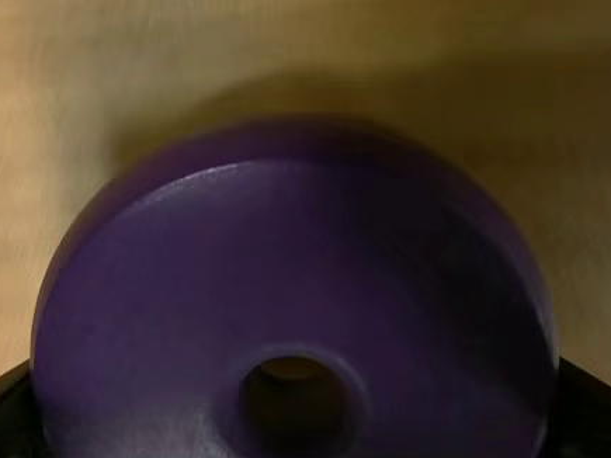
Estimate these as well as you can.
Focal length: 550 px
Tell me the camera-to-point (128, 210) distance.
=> Approximately 0.071 meters.
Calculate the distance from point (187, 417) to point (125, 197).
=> Estimated: 0.033 meters.
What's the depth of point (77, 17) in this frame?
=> The depth is 0.081 meters.
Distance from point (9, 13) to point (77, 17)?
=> Roughly 0.011 meters.
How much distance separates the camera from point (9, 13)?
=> About 0.081 meters from the camera.
